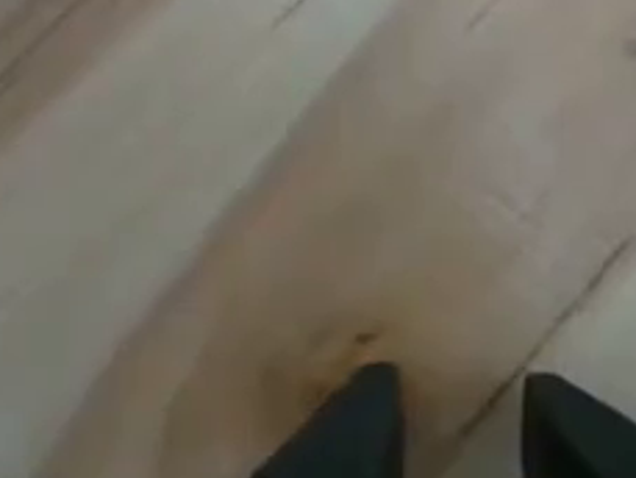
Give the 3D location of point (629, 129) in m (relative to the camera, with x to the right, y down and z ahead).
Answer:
(0.037, -0.013, 0.105)

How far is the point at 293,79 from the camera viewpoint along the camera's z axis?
107 mm

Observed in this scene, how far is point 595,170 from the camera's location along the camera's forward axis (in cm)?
10.5

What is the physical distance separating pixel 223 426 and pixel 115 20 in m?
0.050

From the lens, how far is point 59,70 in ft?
0.356

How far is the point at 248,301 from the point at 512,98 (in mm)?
40

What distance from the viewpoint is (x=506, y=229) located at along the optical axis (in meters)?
0.106

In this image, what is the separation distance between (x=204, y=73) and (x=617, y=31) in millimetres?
49

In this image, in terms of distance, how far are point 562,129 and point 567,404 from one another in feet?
0.109

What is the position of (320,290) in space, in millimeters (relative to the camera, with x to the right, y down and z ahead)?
(1, 6, 108)

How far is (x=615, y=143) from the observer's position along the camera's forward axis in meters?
0.105

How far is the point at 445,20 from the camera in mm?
106

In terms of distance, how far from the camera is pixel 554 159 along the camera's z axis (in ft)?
0.347

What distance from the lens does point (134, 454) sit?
4.30 inches

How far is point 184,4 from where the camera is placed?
0.107 m

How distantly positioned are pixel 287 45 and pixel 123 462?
0.175ft

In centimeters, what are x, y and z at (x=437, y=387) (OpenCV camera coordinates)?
(1.4, 1.8, 10.7)

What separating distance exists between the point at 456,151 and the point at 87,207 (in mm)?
44
